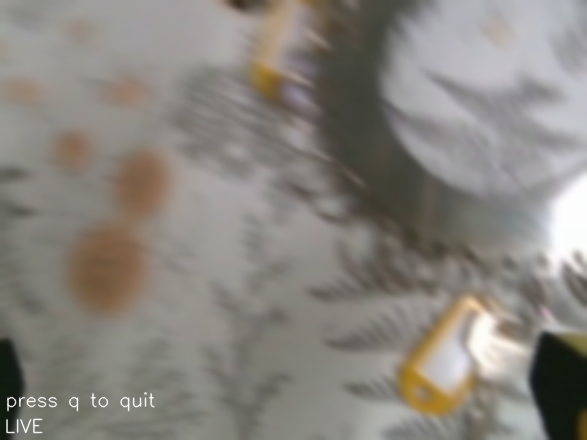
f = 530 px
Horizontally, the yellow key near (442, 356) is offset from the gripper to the right.
